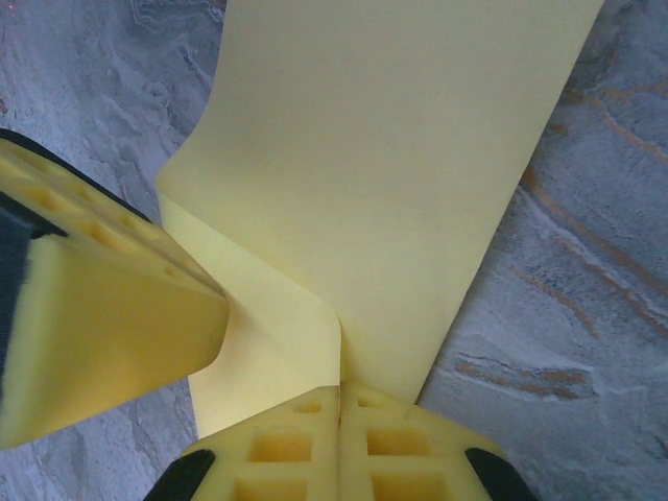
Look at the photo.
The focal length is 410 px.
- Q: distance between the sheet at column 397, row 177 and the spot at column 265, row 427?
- 2.2 in
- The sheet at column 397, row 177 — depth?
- 3.5 in
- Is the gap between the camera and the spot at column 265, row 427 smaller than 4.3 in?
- yes
